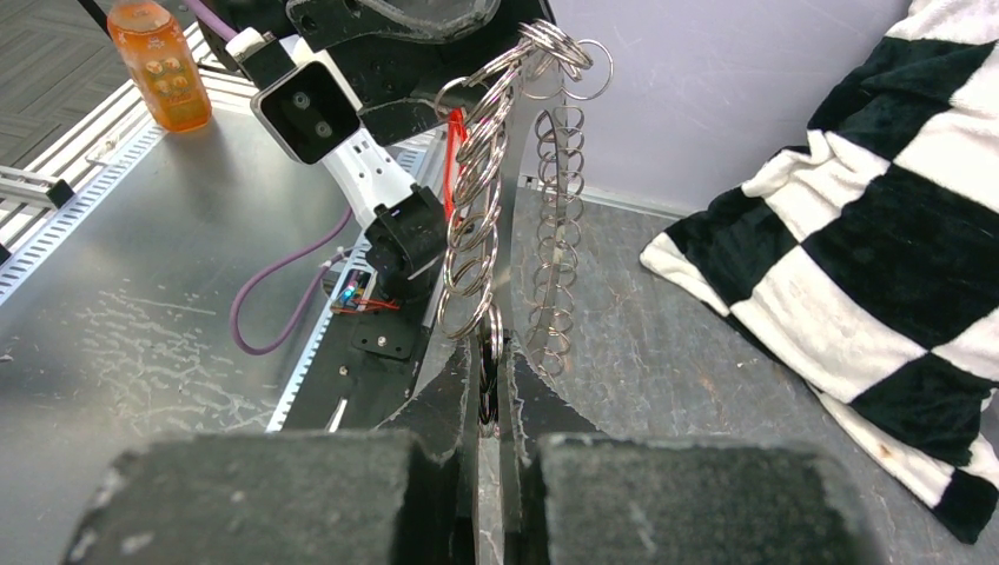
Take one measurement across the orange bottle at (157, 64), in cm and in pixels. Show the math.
Real size ≈ 8.3 cm
Endpoints: (132, 78), (188, 49)
Size in the image = sqrt((188 - 132)^2 + (78 - 49)^2) = 63 px
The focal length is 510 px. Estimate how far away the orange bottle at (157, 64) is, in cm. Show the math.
Distance = focal length * real size / size in the image = 510 * 8.3 / 63 = 67.2 cm
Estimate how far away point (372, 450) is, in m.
0.03
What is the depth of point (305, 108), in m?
0.26
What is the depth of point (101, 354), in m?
0.54
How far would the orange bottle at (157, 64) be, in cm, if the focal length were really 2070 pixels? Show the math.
Distance = focal length * real size / size in the image = 2070 * 8.3 / 63 = 272.7 cm
